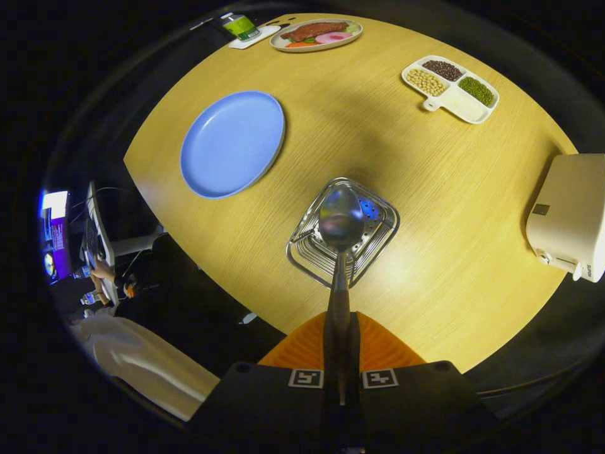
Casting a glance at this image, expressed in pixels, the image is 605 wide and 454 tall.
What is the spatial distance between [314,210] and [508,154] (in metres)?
0.334

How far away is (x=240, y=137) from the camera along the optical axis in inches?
11.74

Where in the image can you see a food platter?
[317,34]

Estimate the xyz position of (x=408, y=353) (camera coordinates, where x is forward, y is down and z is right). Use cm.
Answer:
(7.0, 6.8, 4.6)

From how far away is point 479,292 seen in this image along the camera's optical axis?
21.7 centimetres

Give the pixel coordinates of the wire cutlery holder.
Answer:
(378, 236)

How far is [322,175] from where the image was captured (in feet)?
0.893

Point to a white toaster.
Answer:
(573, 214)

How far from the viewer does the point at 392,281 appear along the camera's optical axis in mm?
255

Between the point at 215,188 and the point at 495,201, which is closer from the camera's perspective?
the point at 495,201

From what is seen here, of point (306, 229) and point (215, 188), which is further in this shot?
point (215, 188)

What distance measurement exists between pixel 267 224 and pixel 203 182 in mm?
150

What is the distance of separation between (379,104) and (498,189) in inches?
9.23

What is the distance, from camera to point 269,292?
0.302 m

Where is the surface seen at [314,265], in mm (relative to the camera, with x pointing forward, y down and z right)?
(281, 61, 15)

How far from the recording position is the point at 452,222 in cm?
22.7

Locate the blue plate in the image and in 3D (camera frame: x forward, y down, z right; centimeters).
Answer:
(232, 144), at (30.3, -15.4, -12.1)

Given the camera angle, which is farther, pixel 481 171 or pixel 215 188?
pixel 215 188

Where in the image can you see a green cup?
(241,26)

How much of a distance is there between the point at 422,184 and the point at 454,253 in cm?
12.1

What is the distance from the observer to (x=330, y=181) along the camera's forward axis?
10.31 inches

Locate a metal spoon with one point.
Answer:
(339, 217)

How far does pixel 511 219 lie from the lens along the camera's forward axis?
193mm
